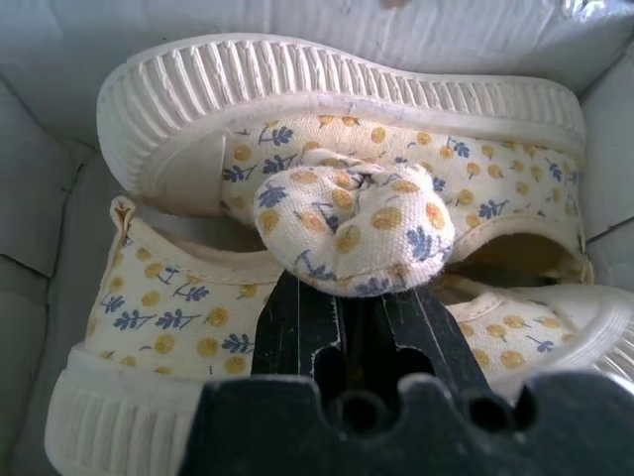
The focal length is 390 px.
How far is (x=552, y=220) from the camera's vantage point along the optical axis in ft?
0.431

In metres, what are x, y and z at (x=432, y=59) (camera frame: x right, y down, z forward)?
(0.042, -0.062, 0.134)

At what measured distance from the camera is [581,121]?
145 millimetres

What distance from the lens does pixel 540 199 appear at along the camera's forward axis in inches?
5.20

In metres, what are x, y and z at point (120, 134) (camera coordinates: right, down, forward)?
(-0.055, -0.029, 0.111)

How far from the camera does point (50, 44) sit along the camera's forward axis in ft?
0.394

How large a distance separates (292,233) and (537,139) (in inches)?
4.39

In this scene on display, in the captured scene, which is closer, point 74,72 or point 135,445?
point 135,445

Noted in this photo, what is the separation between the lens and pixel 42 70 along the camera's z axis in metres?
0.130

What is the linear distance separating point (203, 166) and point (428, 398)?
8.9 centimetres

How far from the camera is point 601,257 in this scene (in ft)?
0.440

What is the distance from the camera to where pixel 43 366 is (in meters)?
0.144

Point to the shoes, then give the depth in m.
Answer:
(347,199), 0.080 m

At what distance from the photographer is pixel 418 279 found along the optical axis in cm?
6.6

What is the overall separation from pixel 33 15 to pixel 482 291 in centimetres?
15.4

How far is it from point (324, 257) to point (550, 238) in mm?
98

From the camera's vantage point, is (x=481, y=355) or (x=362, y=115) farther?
(x=362, y=115)
